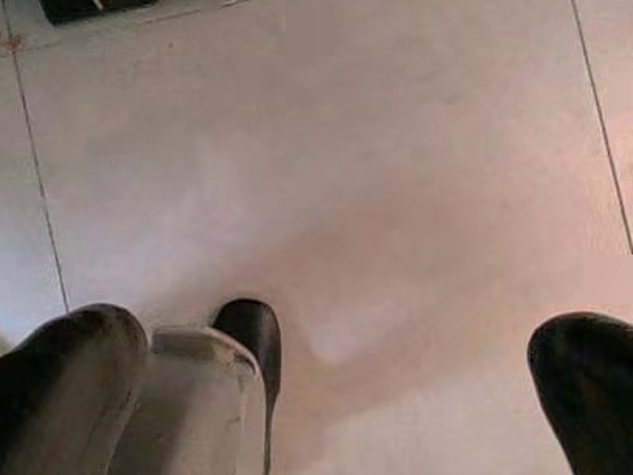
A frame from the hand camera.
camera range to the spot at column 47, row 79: 63.3 cm
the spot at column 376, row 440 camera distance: 62.9 cm
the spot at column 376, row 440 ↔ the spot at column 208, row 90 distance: 39.1 cm
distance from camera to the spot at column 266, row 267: 63.2 cm
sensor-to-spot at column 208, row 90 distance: 63.6 cm
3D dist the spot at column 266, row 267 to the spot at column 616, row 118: 38.0 cm
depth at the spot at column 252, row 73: 63.7 cm
